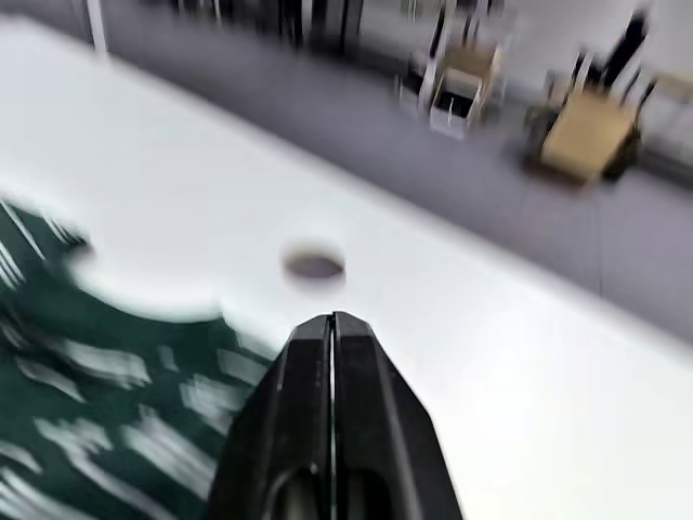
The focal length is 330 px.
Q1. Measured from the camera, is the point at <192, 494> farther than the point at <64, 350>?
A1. no

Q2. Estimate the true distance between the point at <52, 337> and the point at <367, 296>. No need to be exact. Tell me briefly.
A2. Around 20 centimetres.

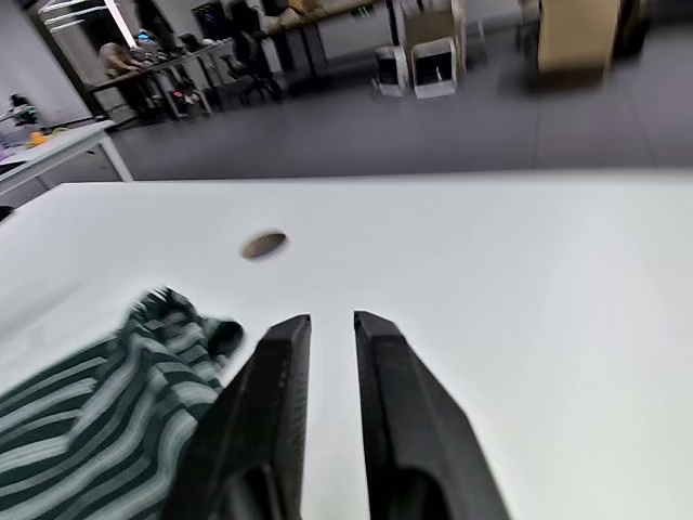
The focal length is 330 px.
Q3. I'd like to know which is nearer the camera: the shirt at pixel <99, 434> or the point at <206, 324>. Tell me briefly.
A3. The shirt at pixel <99, 434>, by the look of it.

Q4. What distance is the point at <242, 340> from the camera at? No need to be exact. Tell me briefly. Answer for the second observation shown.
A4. About 25 centimetres.

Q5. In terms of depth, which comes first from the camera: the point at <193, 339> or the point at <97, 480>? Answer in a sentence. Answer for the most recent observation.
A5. The point at <97, 480> is nearer.

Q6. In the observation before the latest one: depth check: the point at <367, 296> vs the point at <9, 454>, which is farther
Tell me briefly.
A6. The point at <367, 296>, by depth.

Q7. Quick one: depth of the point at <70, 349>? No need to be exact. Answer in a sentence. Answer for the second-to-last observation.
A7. I'd estimate 18 centimetres.

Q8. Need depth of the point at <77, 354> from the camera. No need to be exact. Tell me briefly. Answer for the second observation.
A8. 29 centimetres or so.

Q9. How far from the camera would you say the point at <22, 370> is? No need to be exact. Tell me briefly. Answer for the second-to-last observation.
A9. Looks like 17 centimetres.

